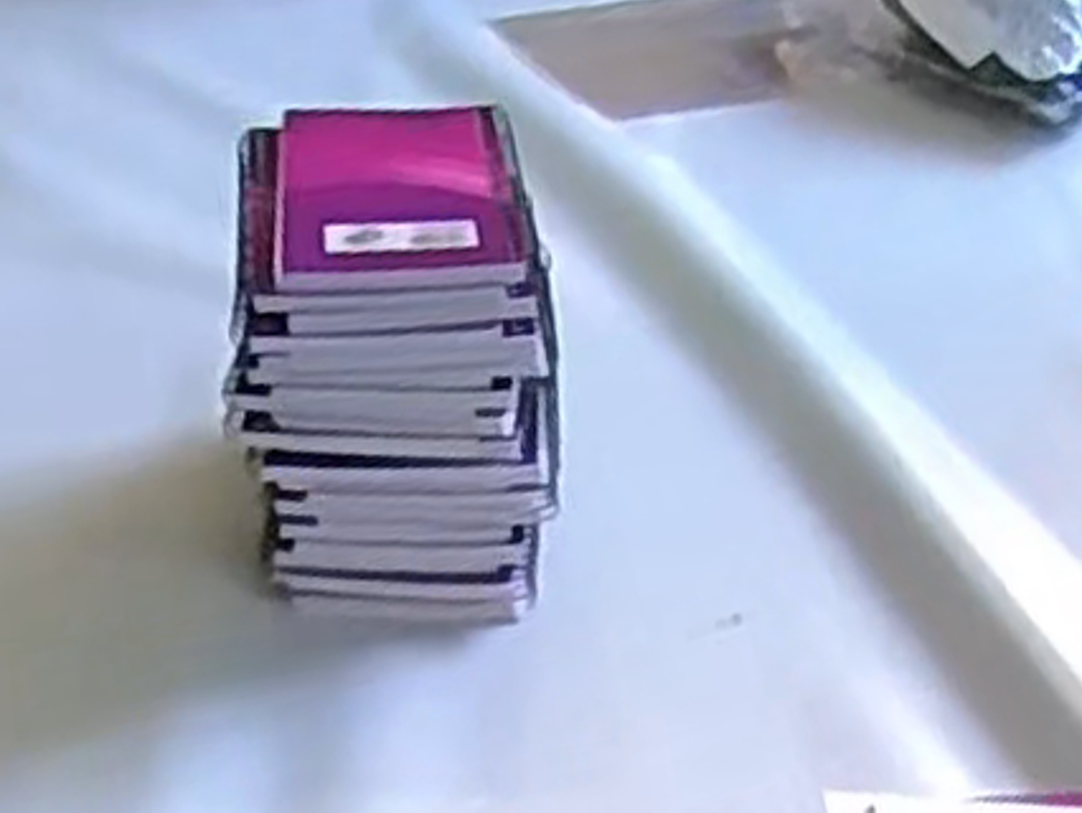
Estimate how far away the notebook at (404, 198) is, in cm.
62.2
